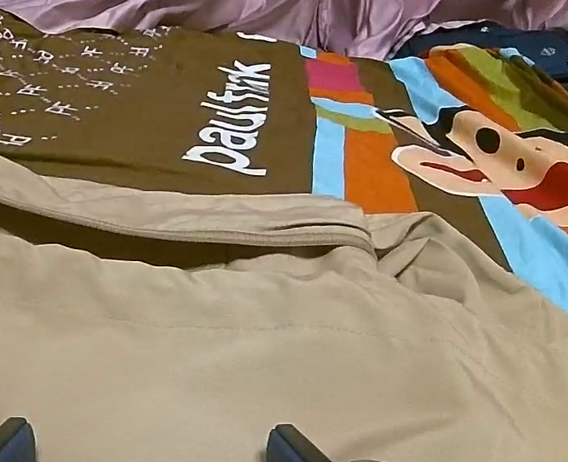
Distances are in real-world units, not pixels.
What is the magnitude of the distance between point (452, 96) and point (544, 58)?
1.291ft

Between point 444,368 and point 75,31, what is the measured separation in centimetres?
85.8

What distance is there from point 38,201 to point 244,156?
0.999ft

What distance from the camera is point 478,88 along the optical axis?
0.921 meters

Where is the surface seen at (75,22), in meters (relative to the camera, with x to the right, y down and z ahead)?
(-0.322, -0.347, 0.894)

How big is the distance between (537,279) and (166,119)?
0.374 m

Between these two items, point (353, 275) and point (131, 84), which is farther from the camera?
point (131, 84)

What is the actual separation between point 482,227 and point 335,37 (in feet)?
2.946

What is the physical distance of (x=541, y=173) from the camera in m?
0.607

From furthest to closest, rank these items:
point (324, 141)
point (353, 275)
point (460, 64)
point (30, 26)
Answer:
point (460, 64)
point (30, 26)
point (324, 141)
point (353, 275)

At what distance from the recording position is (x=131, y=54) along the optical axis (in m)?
0.799

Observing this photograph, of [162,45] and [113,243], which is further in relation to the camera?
[162,45]

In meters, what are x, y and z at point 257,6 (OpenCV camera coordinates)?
(-0.040, -0.477, 1.217)

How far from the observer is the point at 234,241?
24.6 cm

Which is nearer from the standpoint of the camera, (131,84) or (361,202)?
(361,202)

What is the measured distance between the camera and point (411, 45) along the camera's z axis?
120.8cm

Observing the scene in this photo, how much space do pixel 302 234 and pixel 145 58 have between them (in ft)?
2.021

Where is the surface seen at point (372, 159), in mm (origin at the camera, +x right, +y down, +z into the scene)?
(89, -71, 590)

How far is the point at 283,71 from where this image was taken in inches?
33.80

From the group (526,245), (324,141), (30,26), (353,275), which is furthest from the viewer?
(30,26)

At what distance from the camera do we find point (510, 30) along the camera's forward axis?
127.6 centimetres

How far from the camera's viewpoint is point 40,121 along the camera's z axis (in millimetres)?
512

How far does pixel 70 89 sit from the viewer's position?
0.614 meters
